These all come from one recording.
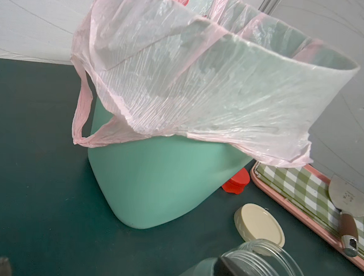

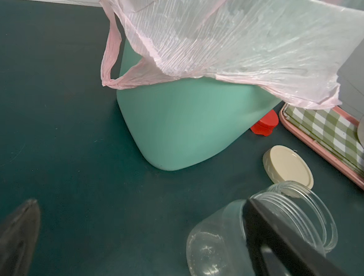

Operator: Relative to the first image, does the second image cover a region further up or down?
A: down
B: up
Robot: A
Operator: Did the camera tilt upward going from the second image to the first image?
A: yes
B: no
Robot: A
